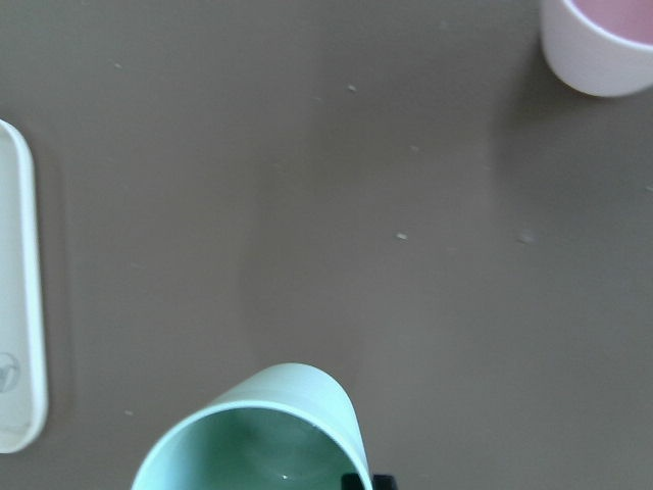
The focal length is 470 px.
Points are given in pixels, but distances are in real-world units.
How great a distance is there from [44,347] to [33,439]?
2.39 inches

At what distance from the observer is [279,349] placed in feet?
0.86

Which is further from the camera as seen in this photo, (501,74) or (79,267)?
(79,267)

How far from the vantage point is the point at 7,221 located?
12.57 inches

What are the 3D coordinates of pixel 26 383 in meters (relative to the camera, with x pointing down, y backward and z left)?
(0.094, -0.316, 0.203)

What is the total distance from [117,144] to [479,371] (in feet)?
0.81

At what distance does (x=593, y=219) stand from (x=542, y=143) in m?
0.04

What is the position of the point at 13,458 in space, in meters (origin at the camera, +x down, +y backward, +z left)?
(0.148, -0.321, 0.215)

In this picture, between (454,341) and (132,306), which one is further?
(132,306)

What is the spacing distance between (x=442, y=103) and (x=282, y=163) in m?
0.09

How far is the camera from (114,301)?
29.4 cm

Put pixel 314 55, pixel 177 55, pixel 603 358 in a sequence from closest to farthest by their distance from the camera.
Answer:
pixel 603 358
pixel 314 55
pixel 177 55

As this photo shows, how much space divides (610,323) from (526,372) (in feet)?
0.14

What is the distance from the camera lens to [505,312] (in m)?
0.23

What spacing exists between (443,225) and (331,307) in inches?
2.87

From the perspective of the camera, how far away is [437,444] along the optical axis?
0.24m

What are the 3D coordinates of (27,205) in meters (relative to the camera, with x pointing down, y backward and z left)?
(-0.025, -0.310, 0.198)

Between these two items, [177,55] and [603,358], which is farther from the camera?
[177,55]

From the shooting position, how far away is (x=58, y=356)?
308 millimetres

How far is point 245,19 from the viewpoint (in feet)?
0.87

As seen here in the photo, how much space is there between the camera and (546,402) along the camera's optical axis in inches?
8.71

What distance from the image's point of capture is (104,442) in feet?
0.98

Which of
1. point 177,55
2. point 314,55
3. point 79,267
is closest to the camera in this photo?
point 314,55
